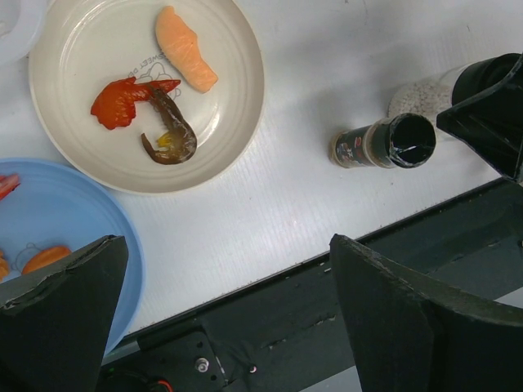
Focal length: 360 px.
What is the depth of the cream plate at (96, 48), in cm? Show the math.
Real size ~ 19.5 cm
Edges: (33, 96), (263, 96)
Apparent size = 263 - 33 = 230 px
Depth = focal length * real size / apparent size = 360 * 19.5 / 230 = 30.5 cm
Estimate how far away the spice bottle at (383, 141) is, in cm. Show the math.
Real size ~ 3.7 cm
Edges: (383, 119), (383, 167)
Apparent size = 167 - 119 = 48 px
Depth = focal length * real size / apparent size = 360 * 3.7 / 48 = 27.8 cm
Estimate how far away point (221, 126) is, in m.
0.336
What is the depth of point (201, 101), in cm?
33.1
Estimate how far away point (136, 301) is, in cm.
32.5
